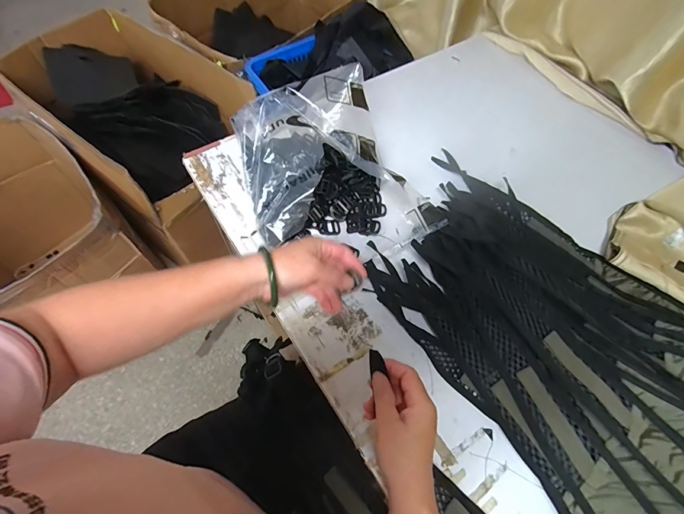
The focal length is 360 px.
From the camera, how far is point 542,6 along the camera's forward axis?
0.794 metres

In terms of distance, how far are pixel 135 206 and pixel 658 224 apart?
1.083 m

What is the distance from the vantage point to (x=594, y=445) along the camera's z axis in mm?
412

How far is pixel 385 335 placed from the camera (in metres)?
0.512

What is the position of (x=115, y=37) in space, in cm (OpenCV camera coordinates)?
(-70.3, -68.1, 112.4)

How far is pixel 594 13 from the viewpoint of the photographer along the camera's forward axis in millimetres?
742

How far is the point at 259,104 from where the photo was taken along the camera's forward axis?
21.86 inches

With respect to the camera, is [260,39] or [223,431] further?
[260,39]

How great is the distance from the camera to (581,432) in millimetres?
421

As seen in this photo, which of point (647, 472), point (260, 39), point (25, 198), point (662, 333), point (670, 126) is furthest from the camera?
point (260, 39)

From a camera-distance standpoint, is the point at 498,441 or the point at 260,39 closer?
the point at 498,441

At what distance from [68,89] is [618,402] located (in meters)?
1.512

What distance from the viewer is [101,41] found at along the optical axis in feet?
3.606

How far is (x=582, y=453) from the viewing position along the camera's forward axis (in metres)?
0.412

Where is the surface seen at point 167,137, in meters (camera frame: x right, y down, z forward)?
(-0.518, -0.355, 1.078)

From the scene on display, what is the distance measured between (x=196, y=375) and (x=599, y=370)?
1069 mm

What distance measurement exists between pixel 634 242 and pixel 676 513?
37.6cm

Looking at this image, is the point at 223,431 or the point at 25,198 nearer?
the point at 223,431

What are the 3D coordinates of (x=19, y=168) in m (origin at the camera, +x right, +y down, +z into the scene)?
(-0.964, -0.264, 1.082)

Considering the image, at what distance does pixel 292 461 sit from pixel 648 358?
19.22 inches

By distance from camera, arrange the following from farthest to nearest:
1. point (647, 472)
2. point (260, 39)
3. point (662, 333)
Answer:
point (260, 39) → point (662, 333) → point (647, 472)

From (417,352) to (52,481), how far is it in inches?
15.59

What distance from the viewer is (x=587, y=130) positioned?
0.763m
